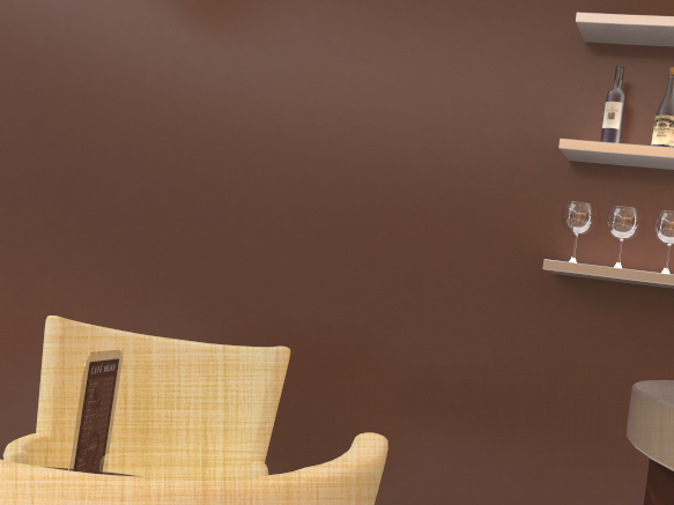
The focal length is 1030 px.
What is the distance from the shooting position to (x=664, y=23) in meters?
3.40

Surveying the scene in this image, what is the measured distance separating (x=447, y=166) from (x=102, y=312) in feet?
4.78

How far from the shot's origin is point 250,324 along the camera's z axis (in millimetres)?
3989

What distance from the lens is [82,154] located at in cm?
410

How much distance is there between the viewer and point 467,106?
3.86m

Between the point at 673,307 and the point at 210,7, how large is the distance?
2.11 metres

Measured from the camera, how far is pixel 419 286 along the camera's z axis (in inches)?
152

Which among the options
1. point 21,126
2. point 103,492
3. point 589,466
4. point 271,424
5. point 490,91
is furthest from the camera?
point 21,126

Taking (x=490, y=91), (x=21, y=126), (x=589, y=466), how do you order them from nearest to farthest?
1. (x=589, y=466)
2. (x=490, y=91)
3. (x=21, y=126)

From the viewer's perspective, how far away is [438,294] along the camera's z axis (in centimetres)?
384

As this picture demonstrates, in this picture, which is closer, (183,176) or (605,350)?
(605,350)

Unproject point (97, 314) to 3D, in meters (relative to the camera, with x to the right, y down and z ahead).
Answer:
(-0.93, 0.24, 4.06)

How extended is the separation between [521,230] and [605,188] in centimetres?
34

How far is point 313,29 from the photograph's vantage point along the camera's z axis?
4.02 m

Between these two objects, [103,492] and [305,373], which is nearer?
[103,492]

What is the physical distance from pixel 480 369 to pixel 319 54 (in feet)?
4.47

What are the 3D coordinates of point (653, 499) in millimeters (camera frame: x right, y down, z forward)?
(573, 448, 1818)

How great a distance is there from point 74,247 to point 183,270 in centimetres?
44

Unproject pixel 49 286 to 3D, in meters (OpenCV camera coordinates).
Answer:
(-1.12, 0.13, 4.08)

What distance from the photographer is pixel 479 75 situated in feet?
12.7

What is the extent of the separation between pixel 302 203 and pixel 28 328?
1174 mm

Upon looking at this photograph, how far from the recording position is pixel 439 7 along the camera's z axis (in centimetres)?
392

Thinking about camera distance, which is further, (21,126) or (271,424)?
(21,126)
